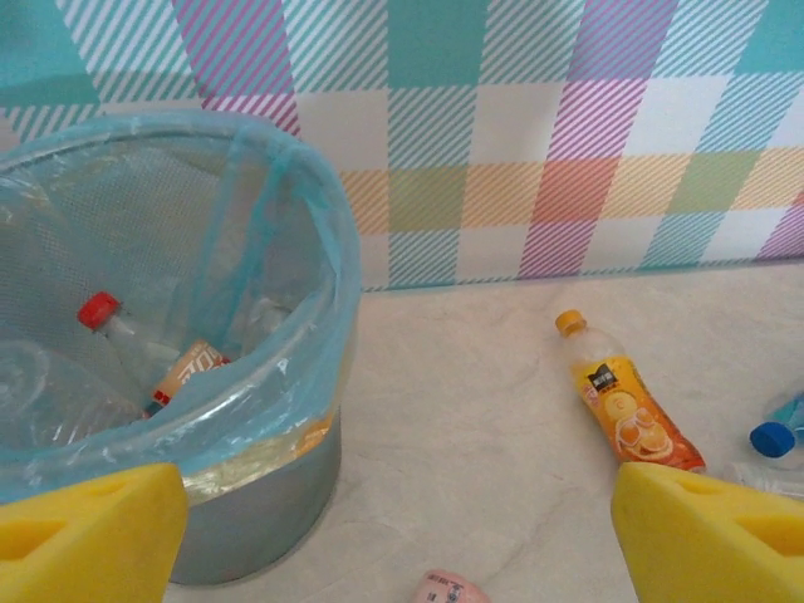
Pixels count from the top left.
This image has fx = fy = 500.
If this photo were mirrored top-to-bottom, would the orange-capped bottle at (641, 432) appear on the right or left of the red cap at (102, 304)?
right

If a plan requires the orange-capped bottle at (641, 432) to be right of the gripper in the camera view, is that requirement met?
yes

Which edge of the image, left or right, is the red cap at (102, 304) closer to than the gripper is?
left

